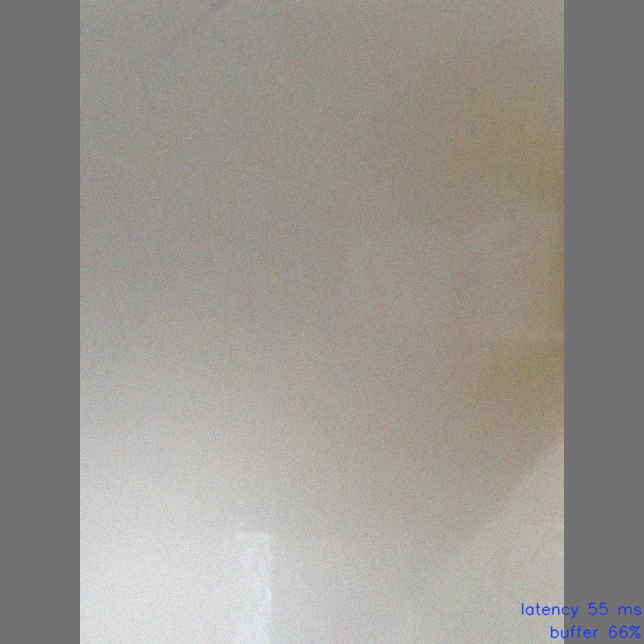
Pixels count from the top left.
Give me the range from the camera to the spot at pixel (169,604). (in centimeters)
6.2
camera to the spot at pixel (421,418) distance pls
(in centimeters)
7.6
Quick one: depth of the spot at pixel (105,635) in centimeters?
5.9
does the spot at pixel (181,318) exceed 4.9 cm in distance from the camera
yes
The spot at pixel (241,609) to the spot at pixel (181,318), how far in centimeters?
2.4
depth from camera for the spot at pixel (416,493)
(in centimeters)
7.6
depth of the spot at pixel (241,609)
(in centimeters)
6.6
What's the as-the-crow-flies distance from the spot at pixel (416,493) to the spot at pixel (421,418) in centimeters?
0.7
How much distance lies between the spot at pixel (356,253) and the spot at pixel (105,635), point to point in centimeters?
3.6
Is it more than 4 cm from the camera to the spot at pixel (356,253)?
yes
